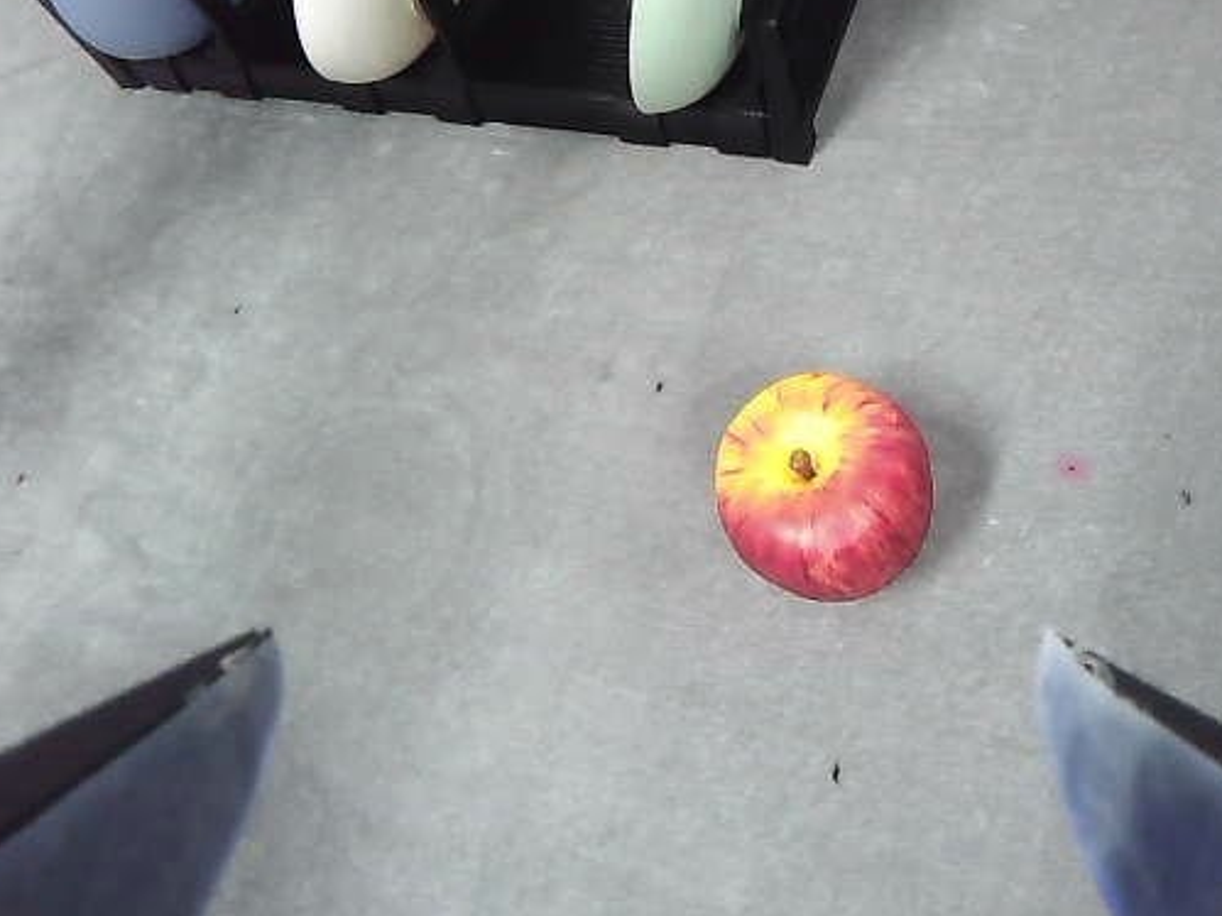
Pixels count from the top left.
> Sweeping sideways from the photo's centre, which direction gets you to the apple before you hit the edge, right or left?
right
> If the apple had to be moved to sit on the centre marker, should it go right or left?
left
